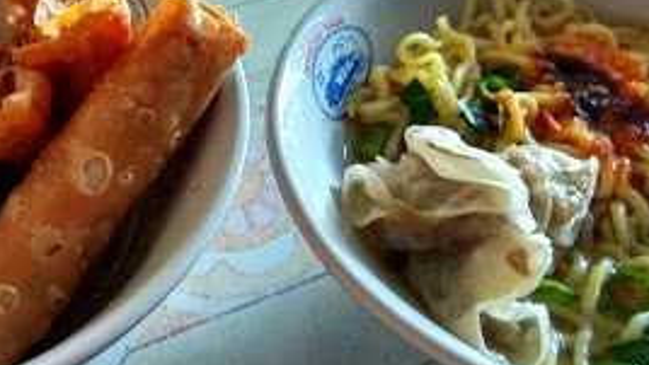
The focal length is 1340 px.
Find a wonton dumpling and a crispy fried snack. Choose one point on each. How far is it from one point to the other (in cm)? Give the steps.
Wonton dumpling: pixel (437, 194), depth: about 34.2 cm
Crispy fried snack: pixel (88, 187), depth: about 32.2 cm
Difference in the image plane: about 8.7 cm
Depth difference = 34.2 - 32.2 = 2.0 cm
Total distance = sqrt(difference in the image plane^2 + depth difference^2) = sqrt(8.7^2 + 2.0^2) = 8.9 cm
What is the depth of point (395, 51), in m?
0.401
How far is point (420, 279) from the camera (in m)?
0.343
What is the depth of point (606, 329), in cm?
34.4
